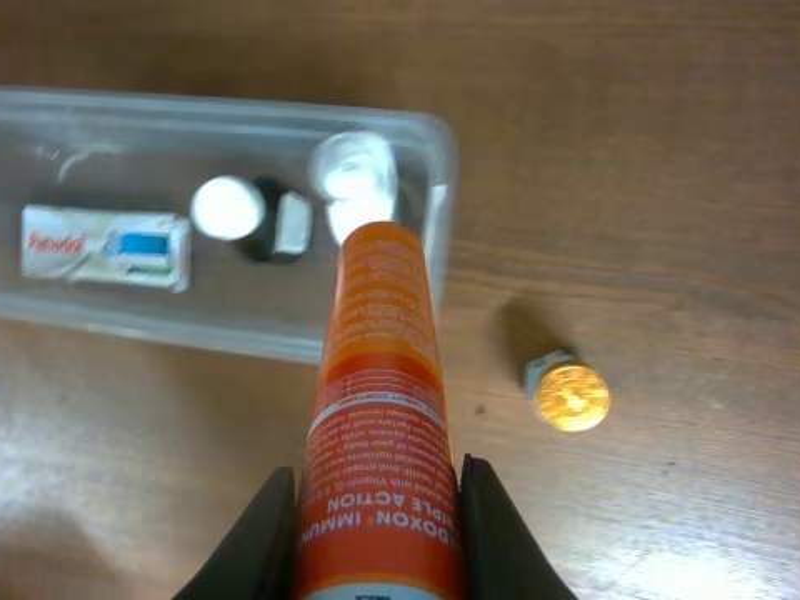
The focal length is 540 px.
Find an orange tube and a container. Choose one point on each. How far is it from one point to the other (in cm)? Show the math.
Orange tube: at (379, 490), depth ≈ 7.5 cm
Container: at (97, 150), depth ≈ 41.7 cm
Gap in the image plane ≈ 24.4 cm
Depth gap = 41.7 - 7.5 = 34.2 cm
Straight-line distance = sqrt(gap in the image plane^2 + depth gap^2) = sqrt(24.4^2 + 34.2^2) = 42.0 cm
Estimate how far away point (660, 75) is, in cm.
34.6
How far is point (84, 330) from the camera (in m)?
0.425
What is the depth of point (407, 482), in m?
0.076
